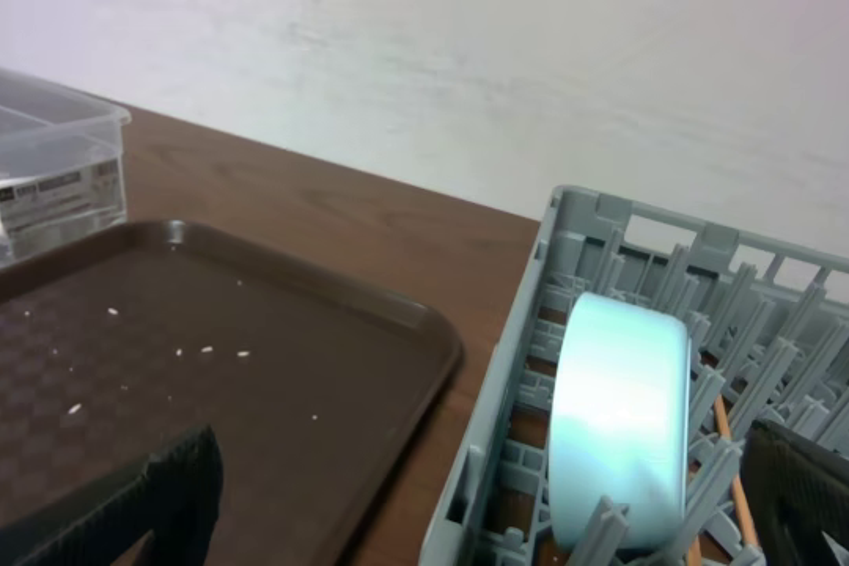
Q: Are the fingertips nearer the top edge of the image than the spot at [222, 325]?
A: No
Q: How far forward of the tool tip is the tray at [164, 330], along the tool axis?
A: Approximately 220 millimeters
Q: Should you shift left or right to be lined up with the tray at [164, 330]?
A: Left
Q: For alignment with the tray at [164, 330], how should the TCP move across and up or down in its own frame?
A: Left: 214 millimeters and down: 100 millimeters
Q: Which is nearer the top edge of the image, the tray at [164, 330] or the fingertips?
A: The tray at [164, 330]
